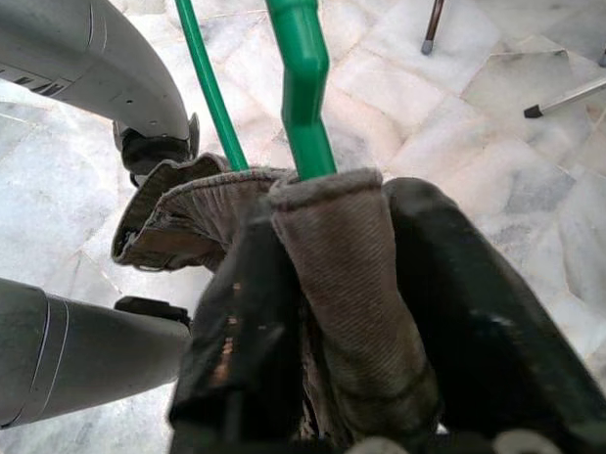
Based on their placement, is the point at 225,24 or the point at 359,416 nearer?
the point at 359,416

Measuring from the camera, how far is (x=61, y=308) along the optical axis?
0.256 meters

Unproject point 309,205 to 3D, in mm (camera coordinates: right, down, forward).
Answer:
(1, -3, 56)

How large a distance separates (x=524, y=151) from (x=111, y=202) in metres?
0.940

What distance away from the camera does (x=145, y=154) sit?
1.377ft

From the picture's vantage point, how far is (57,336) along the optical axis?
0.244 metres

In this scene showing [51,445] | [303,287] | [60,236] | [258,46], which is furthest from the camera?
[258,46]

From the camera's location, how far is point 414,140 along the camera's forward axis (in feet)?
2.991

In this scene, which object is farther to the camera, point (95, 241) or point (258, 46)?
point (258, 46)

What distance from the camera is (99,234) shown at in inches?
32.27

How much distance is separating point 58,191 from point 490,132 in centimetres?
99.0

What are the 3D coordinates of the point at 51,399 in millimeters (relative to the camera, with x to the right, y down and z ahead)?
(-158, 108, 247)

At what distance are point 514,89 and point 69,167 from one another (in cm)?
105.7

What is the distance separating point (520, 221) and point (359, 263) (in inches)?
36.75

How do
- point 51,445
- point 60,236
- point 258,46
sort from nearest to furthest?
point 51,445 < point 60,236 < point 258,46

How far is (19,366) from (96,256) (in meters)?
0.637

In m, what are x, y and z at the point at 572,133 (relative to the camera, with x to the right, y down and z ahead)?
(0.638, -0.221, 0.929)

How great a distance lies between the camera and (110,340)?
0.287 m

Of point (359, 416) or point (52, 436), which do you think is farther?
point (52, 436)

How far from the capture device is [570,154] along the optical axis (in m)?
0.913

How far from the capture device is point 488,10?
1.023m

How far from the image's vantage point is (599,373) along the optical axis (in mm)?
783

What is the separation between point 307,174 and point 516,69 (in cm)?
111.1
